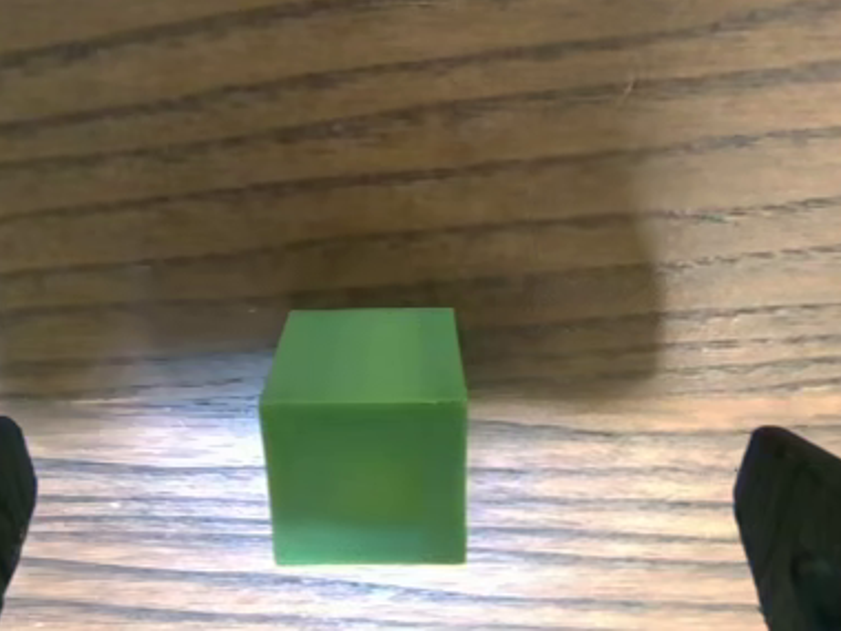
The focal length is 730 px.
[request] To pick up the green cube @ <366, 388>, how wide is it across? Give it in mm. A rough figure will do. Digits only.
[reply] 26
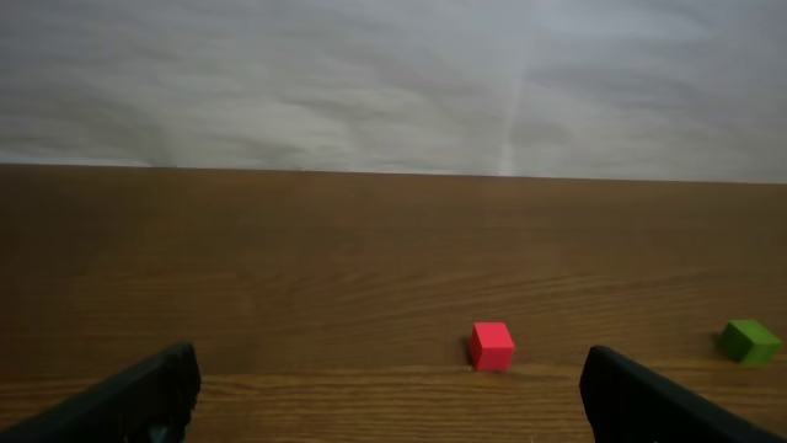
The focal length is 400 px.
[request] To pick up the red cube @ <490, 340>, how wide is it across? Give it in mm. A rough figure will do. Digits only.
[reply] 35
